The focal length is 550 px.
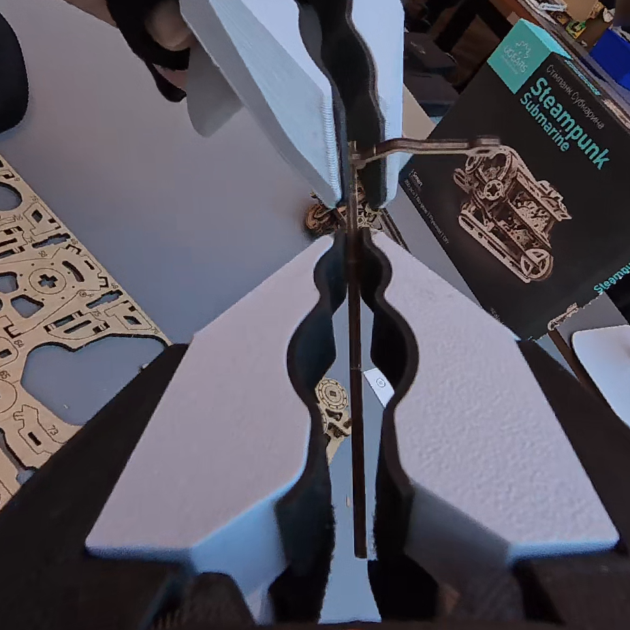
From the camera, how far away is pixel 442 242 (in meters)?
0.475

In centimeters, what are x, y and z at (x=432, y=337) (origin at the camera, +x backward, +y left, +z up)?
(-9.6, -2.2, -0.4)

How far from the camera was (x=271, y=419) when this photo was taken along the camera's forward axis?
0.271ft

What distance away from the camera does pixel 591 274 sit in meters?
0.375

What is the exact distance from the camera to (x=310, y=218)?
391 mm

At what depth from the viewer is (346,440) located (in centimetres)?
30.9

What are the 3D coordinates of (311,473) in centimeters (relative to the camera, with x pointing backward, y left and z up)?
(-7.5, 0.0, -2.1)

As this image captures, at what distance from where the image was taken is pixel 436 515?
0.069 meters

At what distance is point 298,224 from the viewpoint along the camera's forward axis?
0.395 m

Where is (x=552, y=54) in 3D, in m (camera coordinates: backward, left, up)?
(-0.377, -0.177, 0.192)

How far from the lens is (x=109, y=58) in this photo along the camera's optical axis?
397mm

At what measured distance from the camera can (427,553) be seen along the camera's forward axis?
0.072m
